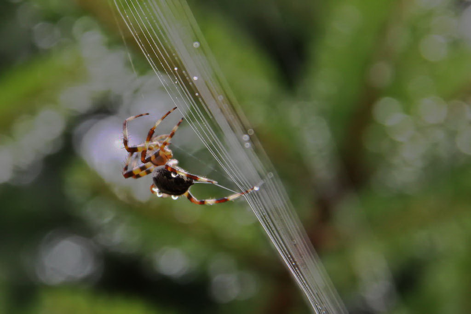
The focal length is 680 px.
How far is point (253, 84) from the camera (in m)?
0.102
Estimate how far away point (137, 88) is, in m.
0.116
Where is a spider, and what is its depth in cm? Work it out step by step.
Location: (164, 166)
Opposite edges: (122, 132), (224, 202)
Size in the image = sqrt((224 - 122)^2 + (202 - 132)^2) = 124 px
True size: about 2.1 cm
Depth = focal length * true size / size in the image = 680 * 2.1 / 124 = 11.5 cm
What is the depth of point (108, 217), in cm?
10.6
